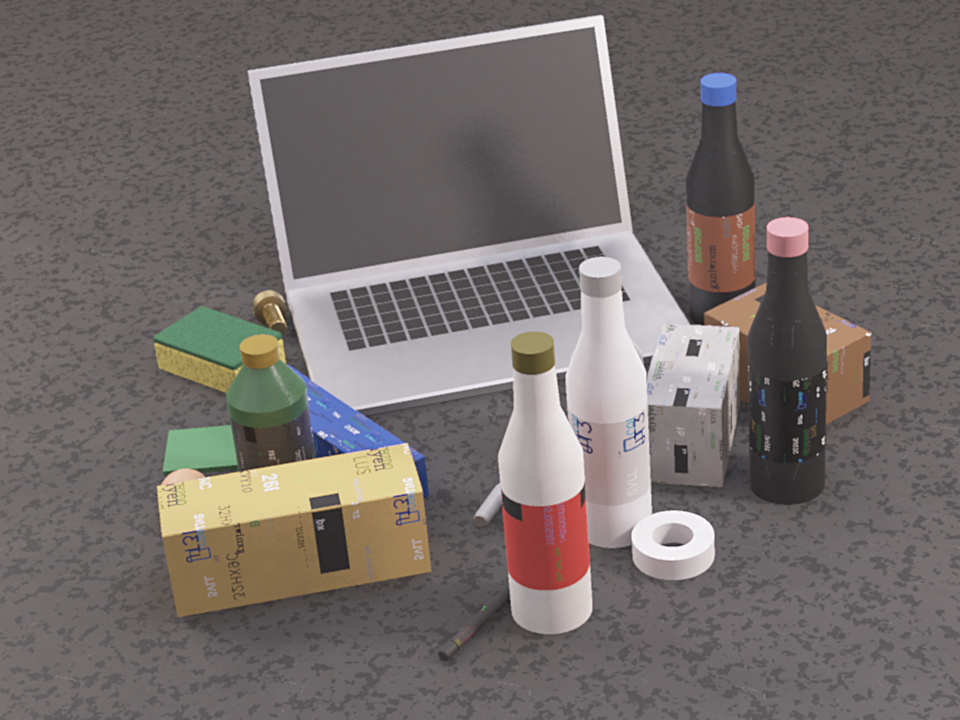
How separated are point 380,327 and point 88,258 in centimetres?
36.4

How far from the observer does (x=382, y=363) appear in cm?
181.8

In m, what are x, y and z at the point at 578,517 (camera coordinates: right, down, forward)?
(0.070, 0.112, 1.458)

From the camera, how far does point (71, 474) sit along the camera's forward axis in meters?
1.726

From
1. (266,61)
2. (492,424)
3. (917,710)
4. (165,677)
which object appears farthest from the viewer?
(266,61)

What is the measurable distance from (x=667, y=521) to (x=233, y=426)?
35.1 centimetres

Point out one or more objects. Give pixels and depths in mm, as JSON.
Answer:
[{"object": "box", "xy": [692, 404], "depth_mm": 1605}, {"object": "laptop", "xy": [449, 209], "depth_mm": 1960}]

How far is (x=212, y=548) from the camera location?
4.994 ft

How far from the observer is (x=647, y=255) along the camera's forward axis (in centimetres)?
197.5

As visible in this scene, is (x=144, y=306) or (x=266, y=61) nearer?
(x=144, y=306)

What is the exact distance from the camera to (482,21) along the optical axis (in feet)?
8.251

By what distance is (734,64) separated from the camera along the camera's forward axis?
2346mm

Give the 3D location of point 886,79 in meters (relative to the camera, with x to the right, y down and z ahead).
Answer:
(0.452, -0.312, 2.279)

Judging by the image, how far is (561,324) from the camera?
1853mm

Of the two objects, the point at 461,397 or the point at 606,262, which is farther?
the point at 461,397

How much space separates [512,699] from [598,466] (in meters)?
0.201

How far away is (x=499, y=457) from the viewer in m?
1.449

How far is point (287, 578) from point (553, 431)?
0.856 ft
